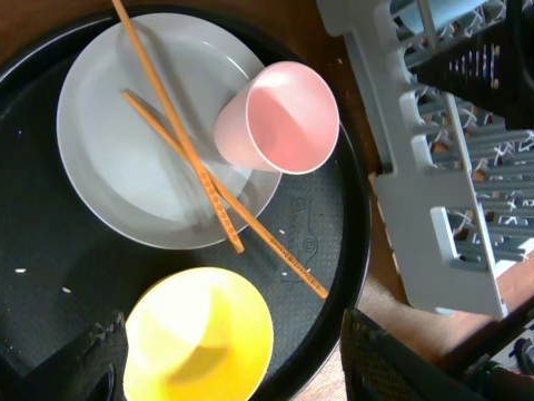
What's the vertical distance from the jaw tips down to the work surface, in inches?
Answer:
8.5 in.
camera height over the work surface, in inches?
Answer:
12.0 in.
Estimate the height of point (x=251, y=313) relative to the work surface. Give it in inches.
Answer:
1.2 in.
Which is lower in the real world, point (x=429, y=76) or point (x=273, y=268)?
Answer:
Point (x=273, y=268).
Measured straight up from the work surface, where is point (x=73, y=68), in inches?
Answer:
0.8 in.
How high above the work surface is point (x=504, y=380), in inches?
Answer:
1.8 in.
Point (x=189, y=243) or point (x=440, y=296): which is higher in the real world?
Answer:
Point (x=440, y=296).
